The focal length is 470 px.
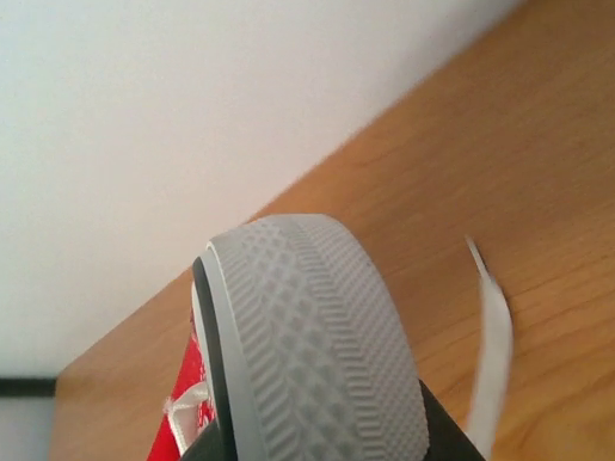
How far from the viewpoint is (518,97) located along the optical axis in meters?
0.211

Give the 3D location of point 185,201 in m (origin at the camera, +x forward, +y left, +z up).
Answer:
(0.357, 0.092, 0.022)

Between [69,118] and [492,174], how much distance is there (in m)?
0.229

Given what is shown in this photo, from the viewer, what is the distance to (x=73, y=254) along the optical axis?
1.377 feet

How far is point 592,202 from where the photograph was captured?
0.176 metres

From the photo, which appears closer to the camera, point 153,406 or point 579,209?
point 579,209

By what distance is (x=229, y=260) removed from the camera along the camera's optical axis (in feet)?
0.239

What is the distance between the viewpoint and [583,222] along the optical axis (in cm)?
17.7

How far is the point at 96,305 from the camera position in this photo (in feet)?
1.760

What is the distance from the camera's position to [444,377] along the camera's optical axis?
0.688 feet

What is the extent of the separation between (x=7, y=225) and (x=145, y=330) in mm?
202

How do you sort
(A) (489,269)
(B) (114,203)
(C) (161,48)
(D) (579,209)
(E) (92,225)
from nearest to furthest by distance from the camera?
(D) (579,209) → (A) (489,269) → (C) (161,48) → (B) (114,203) → (E) (92,225)

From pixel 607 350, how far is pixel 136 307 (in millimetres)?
499

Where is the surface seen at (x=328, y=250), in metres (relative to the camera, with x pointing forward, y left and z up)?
(0.077, -0.004, -0.003)

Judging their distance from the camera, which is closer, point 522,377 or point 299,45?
point 522,377

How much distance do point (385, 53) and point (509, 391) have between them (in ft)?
0.571

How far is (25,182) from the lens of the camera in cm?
31.6

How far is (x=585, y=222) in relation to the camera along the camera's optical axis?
0.578ft

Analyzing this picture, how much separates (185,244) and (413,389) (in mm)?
376

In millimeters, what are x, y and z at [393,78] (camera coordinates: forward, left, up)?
(261, -48, 85)

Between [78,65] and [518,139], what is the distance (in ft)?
0.699

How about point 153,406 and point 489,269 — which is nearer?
point 489,269

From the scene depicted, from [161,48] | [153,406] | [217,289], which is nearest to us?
[217,289]
